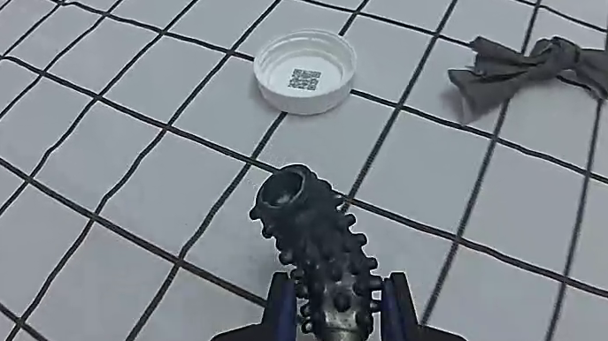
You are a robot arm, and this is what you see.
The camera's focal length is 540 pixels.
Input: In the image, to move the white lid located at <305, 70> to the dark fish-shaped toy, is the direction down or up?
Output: down
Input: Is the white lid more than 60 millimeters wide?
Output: no
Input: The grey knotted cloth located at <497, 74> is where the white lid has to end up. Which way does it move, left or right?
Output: right
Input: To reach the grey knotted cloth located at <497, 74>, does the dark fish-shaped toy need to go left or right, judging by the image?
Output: right
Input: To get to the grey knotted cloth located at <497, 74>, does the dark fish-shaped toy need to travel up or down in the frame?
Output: up
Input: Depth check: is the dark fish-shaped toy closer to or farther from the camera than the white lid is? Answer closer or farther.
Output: closer
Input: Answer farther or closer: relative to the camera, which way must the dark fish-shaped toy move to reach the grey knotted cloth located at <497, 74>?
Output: farther
